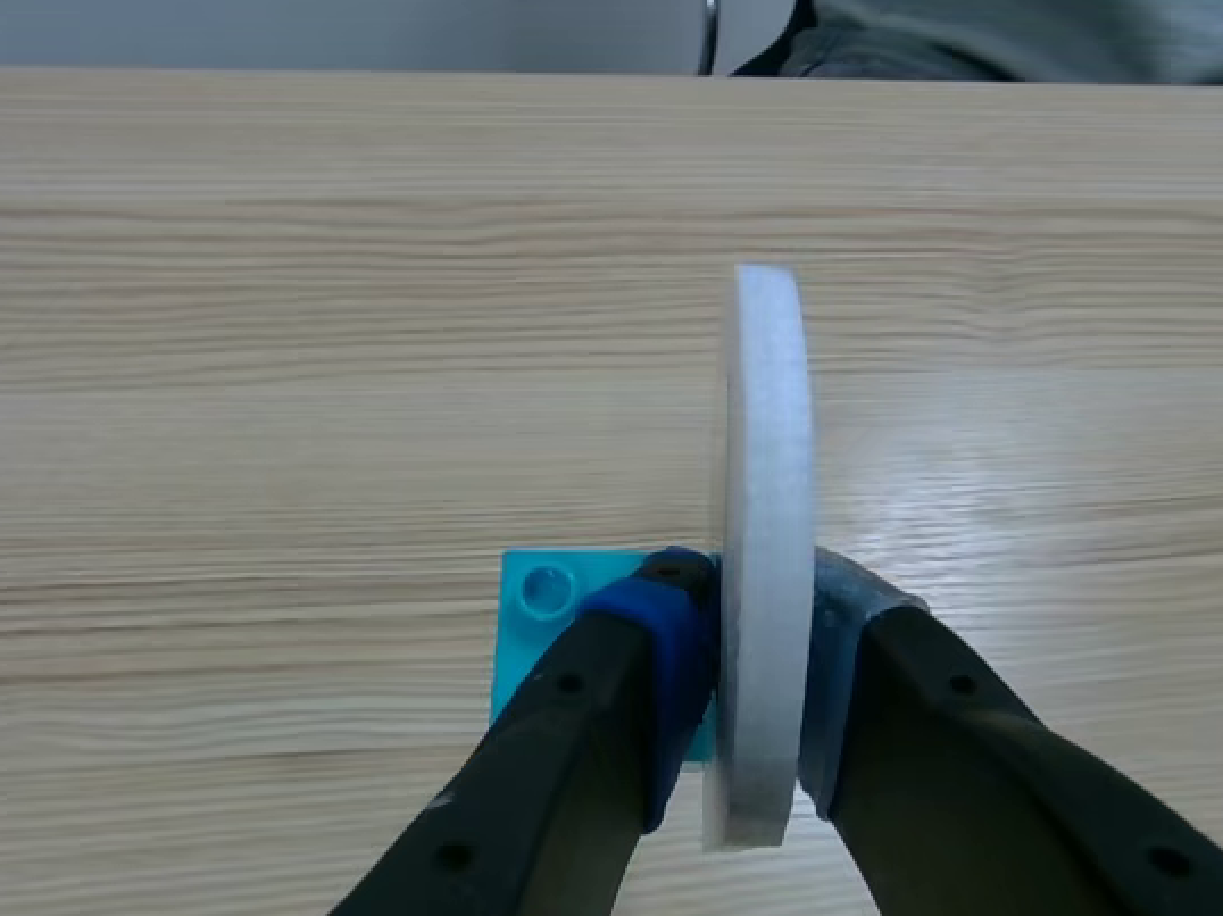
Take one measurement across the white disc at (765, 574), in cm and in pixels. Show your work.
Physical span ≈ 8.4 cm
Edge pixels: (752, 845), (780, 268)
Apparent span = √((780 - 752)² + (845 - 268)²) = 578 px
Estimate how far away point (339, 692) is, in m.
0.214
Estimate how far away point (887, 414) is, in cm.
26.4
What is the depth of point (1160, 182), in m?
0.322
